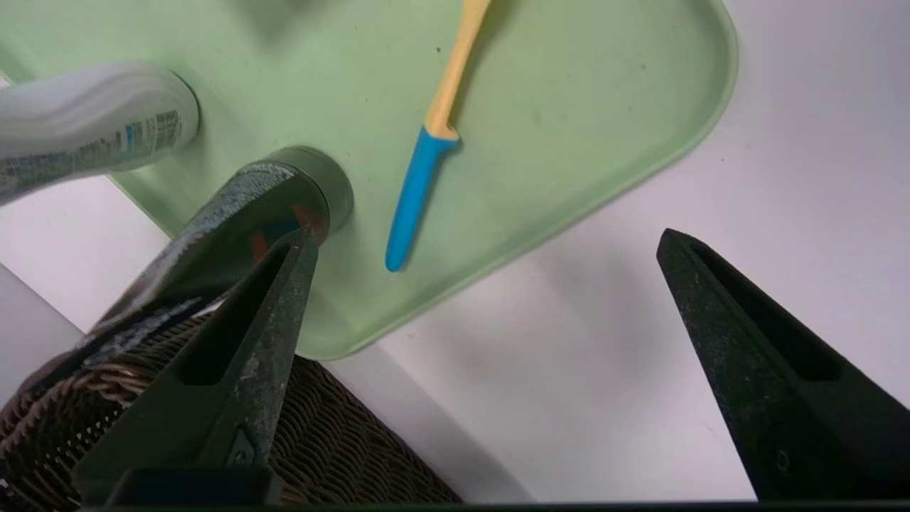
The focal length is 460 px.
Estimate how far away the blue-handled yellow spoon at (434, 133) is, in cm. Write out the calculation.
Physical size ≈ 1.6 cm
Endpoints: (421, 129), (457, 141)
Size in pixels = √((457 - 421)² + (141 - 129)²) = 38 px
Depth = focal length × physical size / size in pixels = 460 × 1.6 / 38 = 19.4 cm
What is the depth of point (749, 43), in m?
0.16
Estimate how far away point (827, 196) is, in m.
0.18
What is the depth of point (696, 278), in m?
0.10
